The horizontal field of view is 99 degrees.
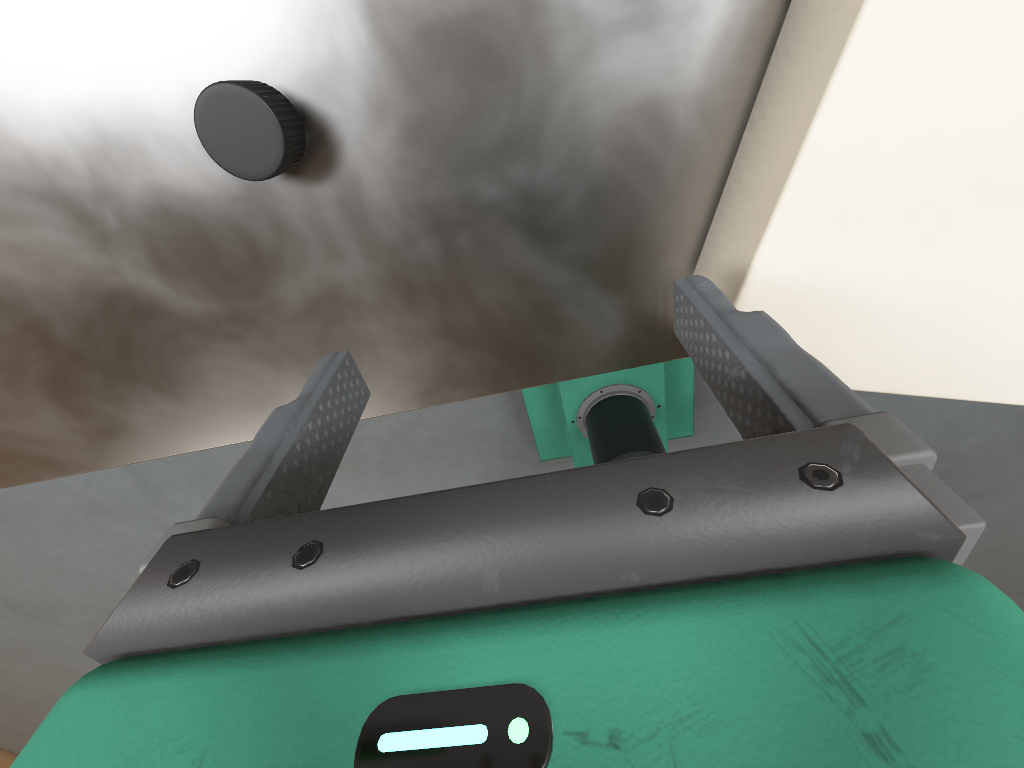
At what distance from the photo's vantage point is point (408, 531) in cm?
6.4

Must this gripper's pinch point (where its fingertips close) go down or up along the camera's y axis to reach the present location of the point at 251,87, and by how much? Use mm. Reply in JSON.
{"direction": "up", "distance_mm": 88}

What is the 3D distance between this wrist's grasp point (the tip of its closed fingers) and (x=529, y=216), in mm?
74

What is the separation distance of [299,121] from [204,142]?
3.5cm

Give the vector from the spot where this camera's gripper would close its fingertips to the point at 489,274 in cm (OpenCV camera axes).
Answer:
(-1.0, -3.8, 5.8)

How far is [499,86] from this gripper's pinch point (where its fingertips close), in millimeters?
100

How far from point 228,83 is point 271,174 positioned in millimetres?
29

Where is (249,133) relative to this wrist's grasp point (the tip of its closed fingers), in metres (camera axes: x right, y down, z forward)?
(-0.094, -0.076, 0.007)

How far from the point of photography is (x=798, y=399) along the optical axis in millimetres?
84

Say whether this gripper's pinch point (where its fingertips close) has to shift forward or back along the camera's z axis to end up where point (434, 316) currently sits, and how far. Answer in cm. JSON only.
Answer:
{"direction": "forward", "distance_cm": 7.1}

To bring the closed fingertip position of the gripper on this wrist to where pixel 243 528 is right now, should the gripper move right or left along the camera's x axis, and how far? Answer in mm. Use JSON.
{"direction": "left", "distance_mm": 44}

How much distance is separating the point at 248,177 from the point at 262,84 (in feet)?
0.111

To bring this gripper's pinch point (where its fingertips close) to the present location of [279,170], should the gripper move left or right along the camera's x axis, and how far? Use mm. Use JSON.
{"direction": "left", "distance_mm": 88}

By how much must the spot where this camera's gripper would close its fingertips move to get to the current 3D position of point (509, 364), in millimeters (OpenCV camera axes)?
(-1, 4, 87)

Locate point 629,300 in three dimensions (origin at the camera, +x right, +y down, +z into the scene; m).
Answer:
(0.059, -0.042, 0.218)

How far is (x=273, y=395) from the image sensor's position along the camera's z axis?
250 mm

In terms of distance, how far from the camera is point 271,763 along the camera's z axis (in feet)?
0.141

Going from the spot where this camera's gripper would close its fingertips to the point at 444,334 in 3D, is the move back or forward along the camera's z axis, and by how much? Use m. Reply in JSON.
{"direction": "forward", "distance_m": 0.077}

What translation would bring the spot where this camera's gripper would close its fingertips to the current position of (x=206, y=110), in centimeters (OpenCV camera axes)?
(-10.7, -8.2, 0.2)

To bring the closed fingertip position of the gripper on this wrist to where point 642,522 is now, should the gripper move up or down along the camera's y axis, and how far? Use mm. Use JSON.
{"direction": "down", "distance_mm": 33}
